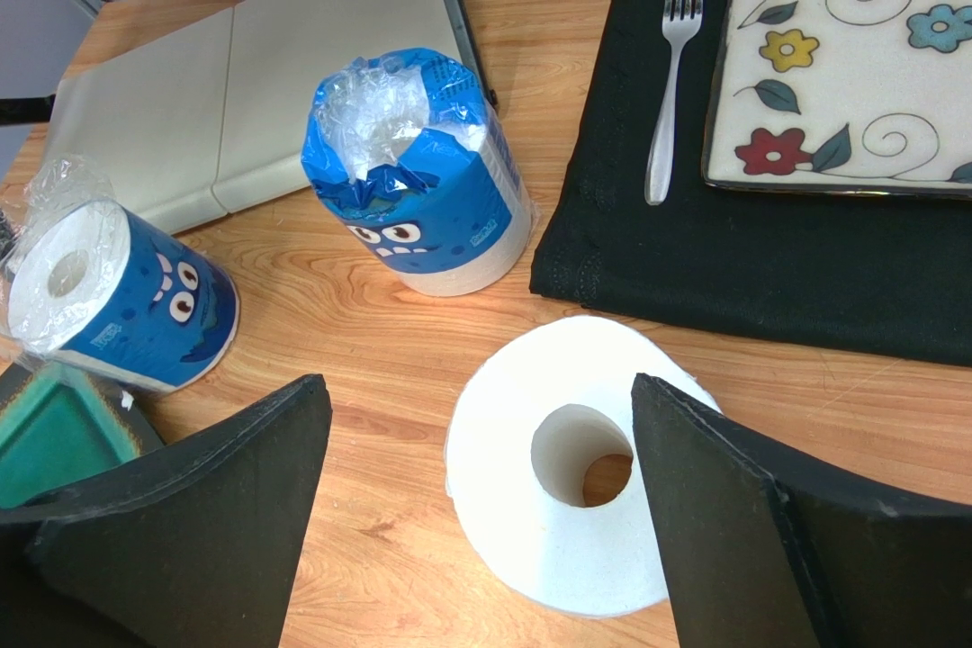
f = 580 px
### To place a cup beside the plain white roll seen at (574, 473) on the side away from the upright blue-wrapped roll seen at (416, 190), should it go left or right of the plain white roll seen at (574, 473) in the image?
right

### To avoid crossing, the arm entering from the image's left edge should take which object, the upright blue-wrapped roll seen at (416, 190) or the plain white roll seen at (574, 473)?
the upright blue-wrapped roll

